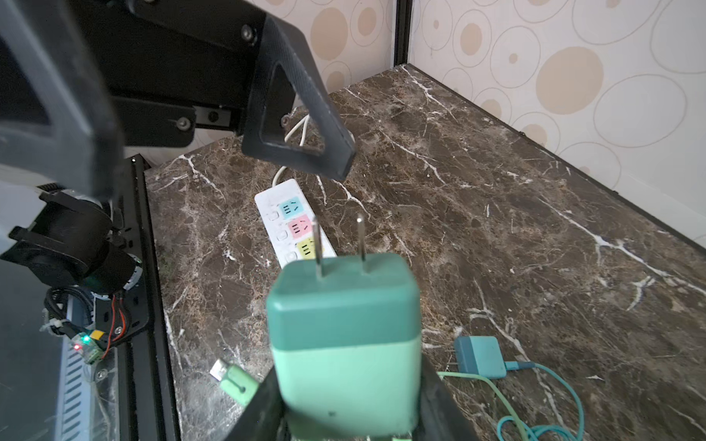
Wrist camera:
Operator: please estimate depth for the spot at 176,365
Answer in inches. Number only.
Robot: 13.2
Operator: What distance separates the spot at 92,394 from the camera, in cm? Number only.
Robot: 31.9
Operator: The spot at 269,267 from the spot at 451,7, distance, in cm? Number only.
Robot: 65.7
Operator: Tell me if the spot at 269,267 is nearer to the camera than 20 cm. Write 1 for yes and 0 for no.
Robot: 0
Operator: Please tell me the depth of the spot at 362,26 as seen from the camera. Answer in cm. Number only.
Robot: 67.6
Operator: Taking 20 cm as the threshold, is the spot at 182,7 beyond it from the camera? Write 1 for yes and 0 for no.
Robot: 0
